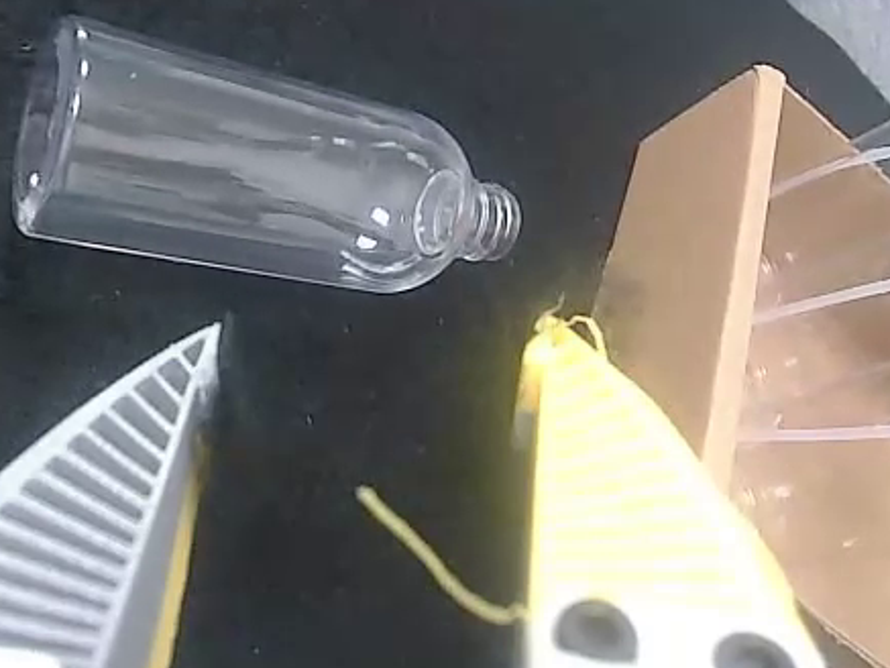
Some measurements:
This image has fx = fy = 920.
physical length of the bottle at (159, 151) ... 11.1 cm
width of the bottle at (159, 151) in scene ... 4.0 cm
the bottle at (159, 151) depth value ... 16.9 cm
